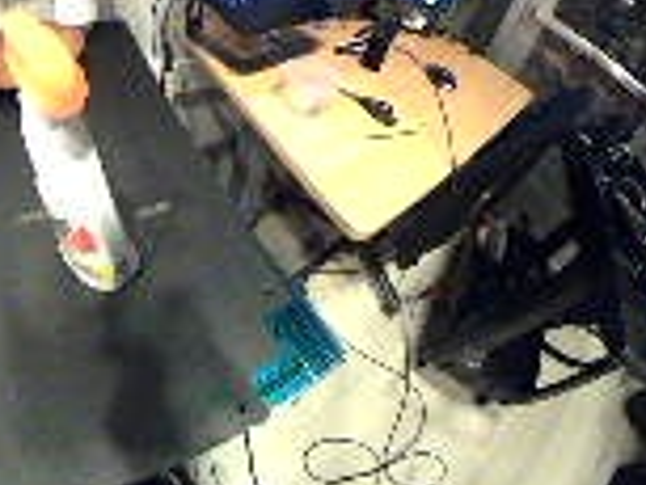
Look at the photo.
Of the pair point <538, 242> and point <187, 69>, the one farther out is point <538, 242>.
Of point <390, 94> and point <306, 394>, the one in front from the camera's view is point <390, 94>.
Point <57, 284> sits 11 in from the camera.
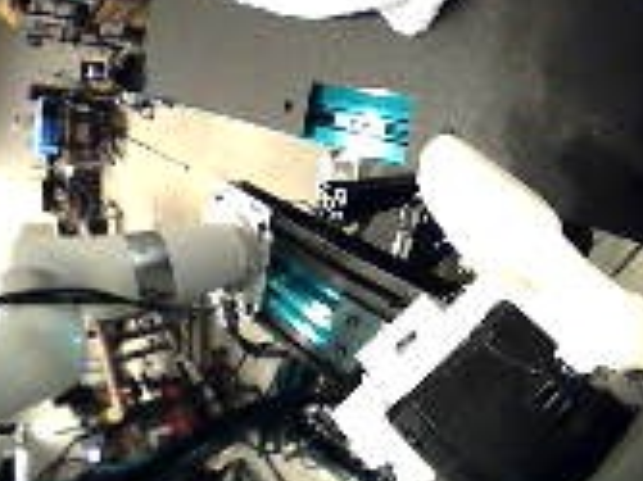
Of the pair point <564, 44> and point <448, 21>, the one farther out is point <448, 21>.
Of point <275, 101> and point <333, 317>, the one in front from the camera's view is point <275, 101>.
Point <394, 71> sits 6 in from the camera.
